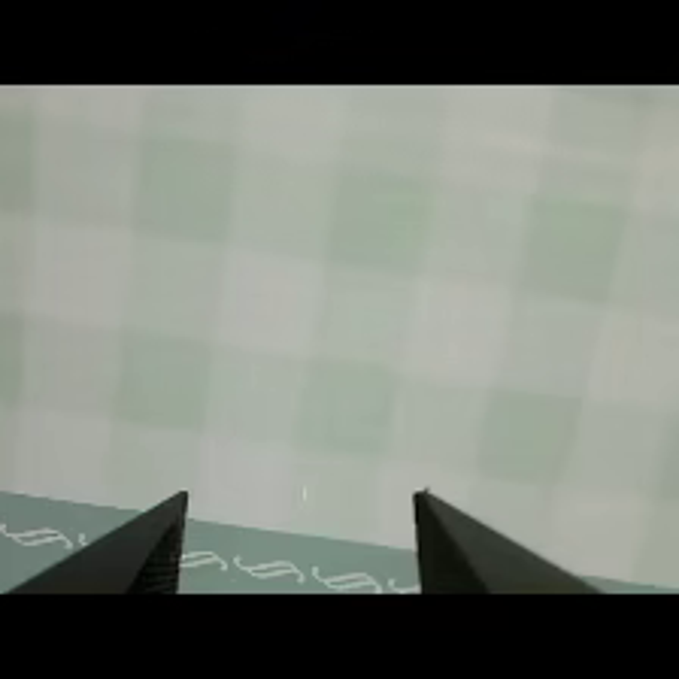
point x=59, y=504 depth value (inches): 12.4
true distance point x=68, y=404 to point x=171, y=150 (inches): 4.6
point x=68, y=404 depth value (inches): 12.0
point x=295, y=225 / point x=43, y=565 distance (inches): 7.5
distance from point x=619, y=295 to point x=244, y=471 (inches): 7.0
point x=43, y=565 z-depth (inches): 12.6
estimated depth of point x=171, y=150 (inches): 11.0
